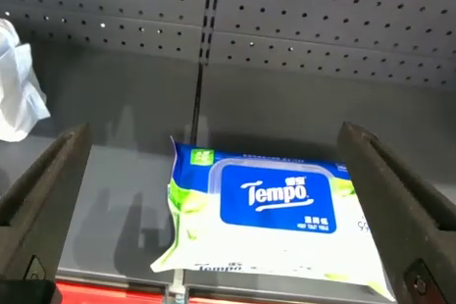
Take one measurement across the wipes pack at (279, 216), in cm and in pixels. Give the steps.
Real size ≈ 10.4 cm
Edges: (272, 275), (286, 159)
Apparent size = sqrt((286 - 272)^2 + (275 - 159)^2) = 117 px
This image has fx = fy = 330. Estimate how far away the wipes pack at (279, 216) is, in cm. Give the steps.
Depth = focal length * real size / apparent size = 330 * 10.4 / 117 = 29.3 cm
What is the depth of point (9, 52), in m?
0.290
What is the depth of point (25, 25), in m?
0.435
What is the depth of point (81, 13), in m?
0.412
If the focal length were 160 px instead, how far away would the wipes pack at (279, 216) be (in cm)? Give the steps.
Depth = focal length * real size / apparent size = 160 * 10.4 / 117 = 14.2 cm
